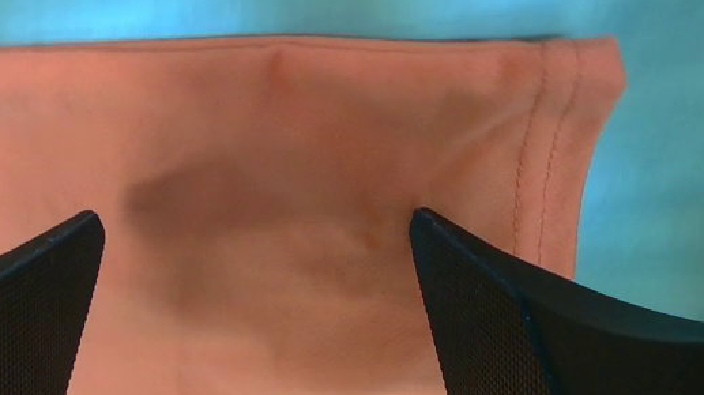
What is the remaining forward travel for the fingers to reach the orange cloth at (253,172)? 1.4 centimetres
